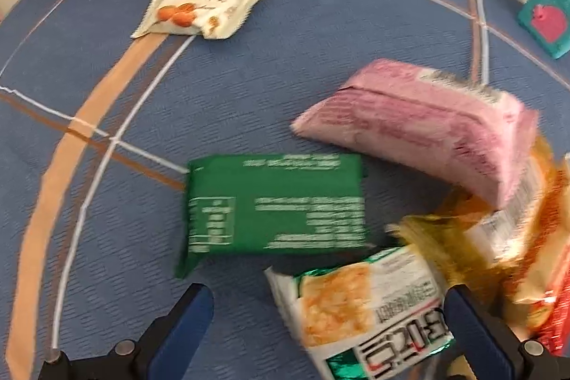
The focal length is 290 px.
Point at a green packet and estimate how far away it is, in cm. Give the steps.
Pixel: (271, 212)
Edge pixels: (184, 217), (364, 202)
Size in pixels = sqrt((364 - 184)^2 + (217 - 202)^2) = 181 px
Actual size ≈ 7.2 cm
Depth = focal length * actual size / size in pixels = 290 * 7.2 / 181 = 11.5 cm
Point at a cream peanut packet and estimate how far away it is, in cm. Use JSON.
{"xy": [200, 8], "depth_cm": 14.0}
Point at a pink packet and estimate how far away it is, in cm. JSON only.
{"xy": [417, 128], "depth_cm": 10.8}
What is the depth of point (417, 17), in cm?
18.5
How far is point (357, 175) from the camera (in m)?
0.12
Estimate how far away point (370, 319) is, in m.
0.10
